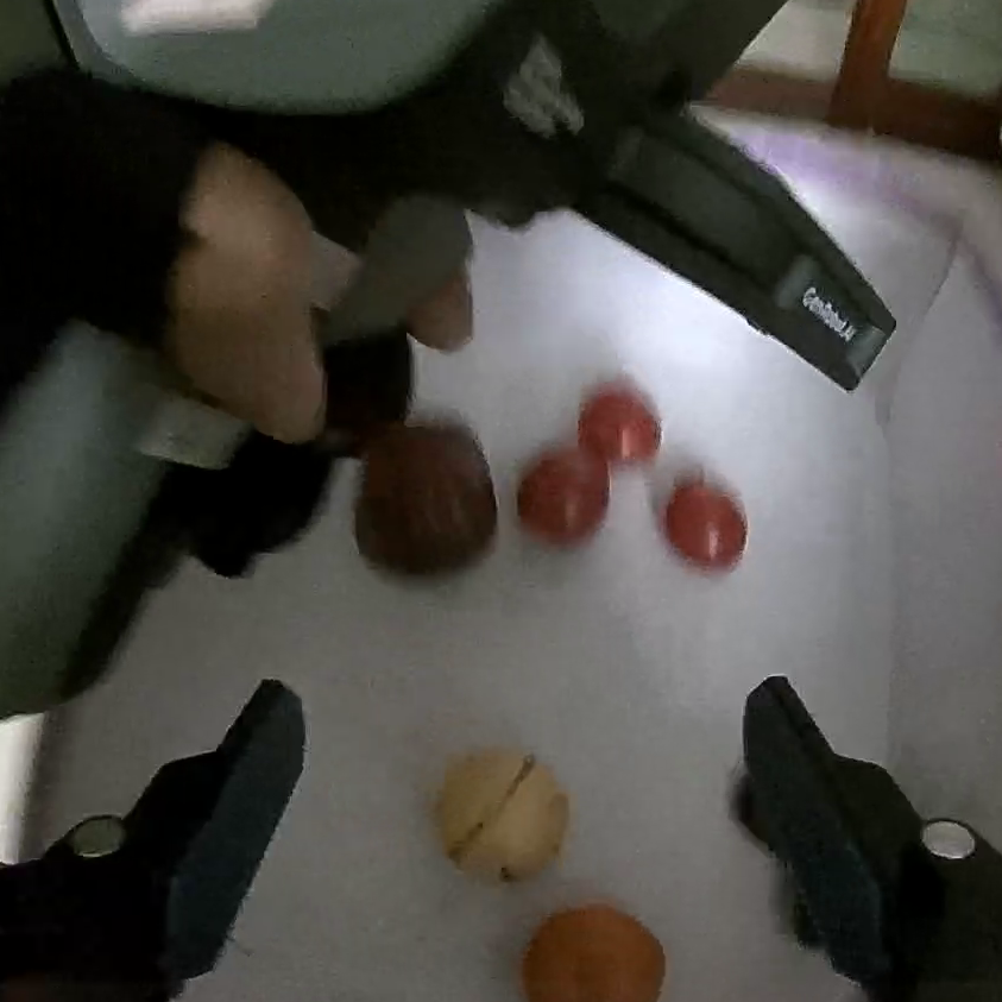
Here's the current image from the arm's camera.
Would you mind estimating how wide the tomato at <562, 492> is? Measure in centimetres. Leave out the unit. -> 3.7
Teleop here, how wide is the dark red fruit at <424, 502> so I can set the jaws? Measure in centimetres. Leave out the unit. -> 5.4
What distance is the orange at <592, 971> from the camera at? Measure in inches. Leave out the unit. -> 7.7
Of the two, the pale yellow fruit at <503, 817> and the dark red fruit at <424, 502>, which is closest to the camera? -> pale yellow fruit
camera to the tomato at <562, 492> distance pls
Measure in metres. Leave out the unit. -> 0.288
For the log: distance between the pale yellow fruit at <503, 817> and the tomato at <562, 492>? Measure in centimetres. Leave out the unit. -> 12.7
